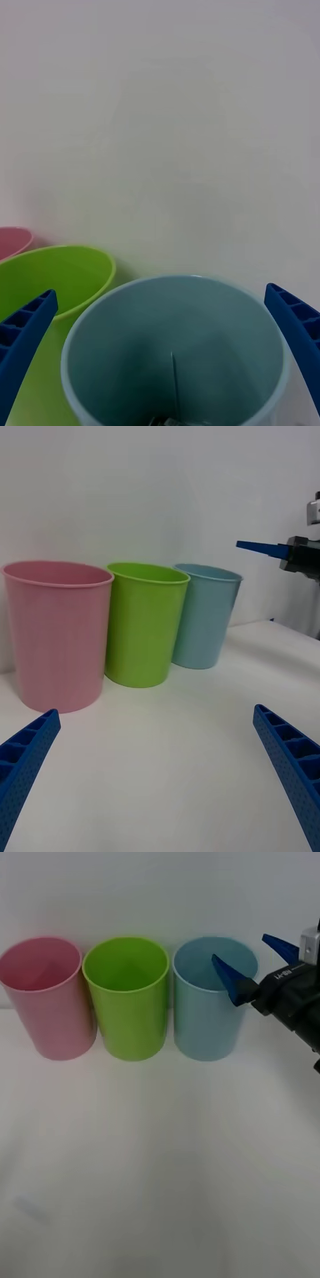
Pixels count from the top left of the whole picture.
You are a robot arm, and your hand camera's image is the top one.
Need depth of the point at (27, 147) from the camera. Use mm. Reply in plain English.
407 mm or so.

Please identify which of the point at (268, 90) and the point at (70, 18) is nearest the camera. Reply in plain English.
the point at (268, 90)

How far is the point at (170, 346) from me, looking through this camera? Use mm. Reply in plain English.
298 mm.

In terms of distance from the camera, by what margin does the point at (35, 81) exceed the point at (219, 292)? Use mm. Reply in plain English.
87 mm farther.

